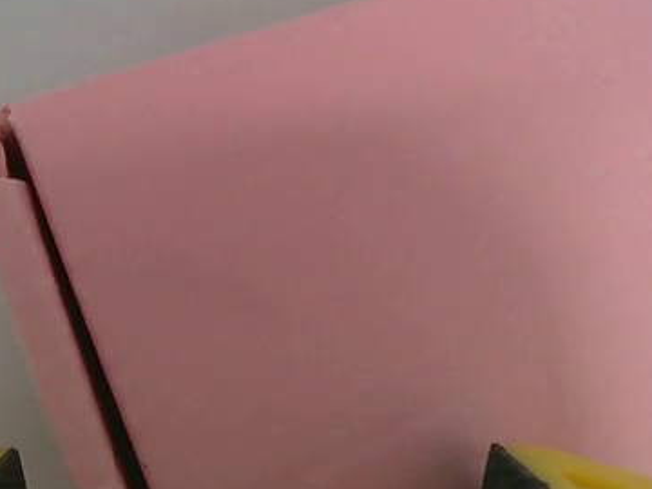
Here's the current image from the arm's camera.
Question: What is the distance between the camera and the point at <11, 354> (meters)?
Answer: About 0.116 meters

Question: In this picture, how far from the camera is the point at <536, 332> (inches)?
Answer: About 4.1 inches

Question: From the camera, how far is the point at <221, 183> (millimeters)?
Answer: About 91 millimeters

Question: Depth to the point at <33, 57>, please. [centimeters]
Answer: About 12.1 centimeters

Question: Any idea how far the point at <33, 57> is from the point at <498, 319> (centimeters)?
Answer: About 8.9 centimeters

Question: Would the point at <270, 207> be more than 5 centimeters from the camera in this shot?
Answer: Yes

